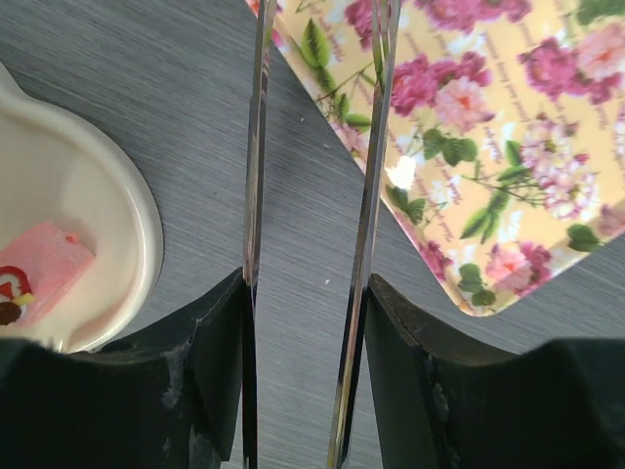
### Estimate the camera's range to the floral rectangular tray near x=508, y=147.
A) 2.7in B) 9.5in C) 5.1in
B)

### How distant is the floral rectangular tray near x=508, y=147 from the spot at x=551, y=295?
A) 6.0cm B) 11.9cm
B)

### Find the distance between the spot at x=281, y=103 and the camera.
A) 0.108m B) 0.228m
B)

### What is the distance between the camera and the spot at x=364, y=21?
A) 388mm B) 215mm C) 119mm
B)

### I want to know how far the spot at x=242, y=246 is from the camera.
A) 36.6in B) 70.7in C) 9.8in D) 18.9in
C)

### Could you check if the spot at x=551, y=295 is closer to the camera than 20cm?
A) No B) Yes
A)

